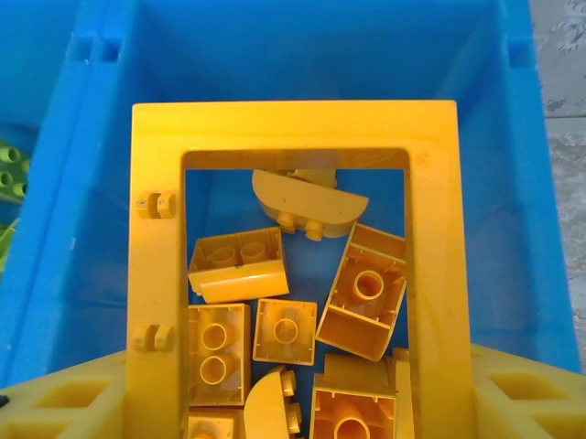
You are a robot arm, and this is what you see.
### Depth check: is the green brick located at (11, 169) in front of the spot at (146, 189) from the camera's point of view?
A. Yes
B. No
B.

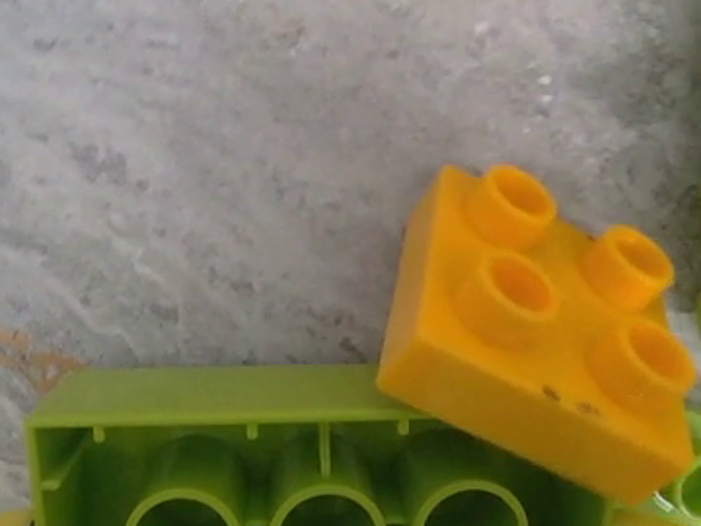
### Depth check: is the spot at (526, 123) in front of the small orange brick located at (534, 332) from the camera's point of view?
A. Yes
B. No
B.

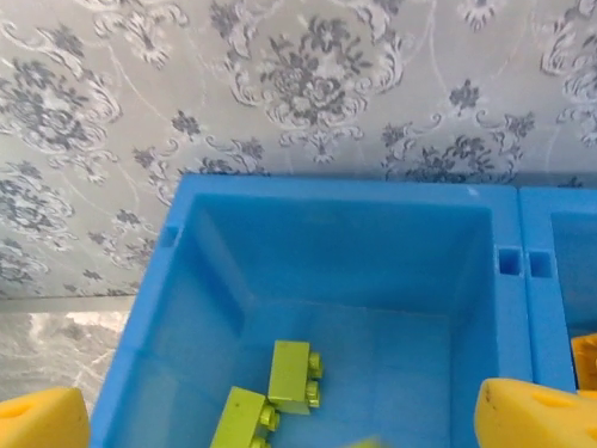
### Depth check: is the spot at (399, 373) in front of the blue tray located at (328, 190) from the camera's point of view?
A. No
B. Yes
A.

